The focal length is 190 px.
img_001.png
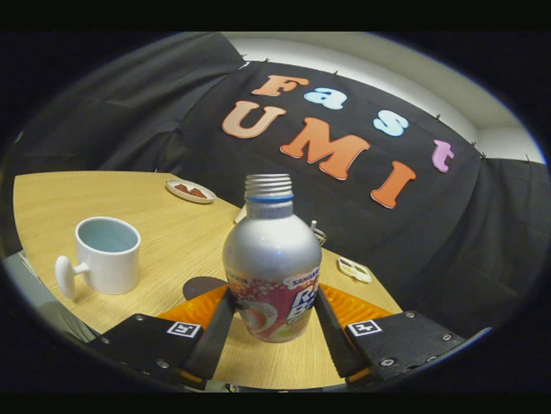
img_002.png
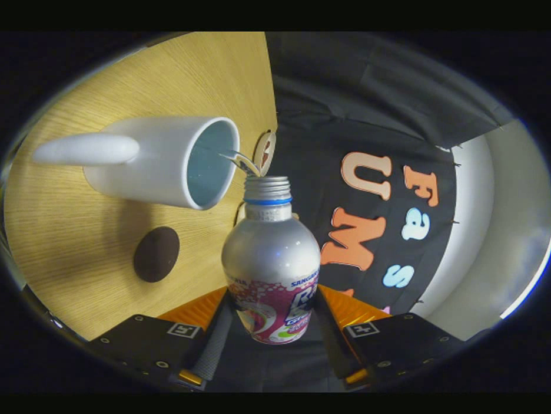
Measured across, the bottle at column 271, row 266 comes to 6cm.
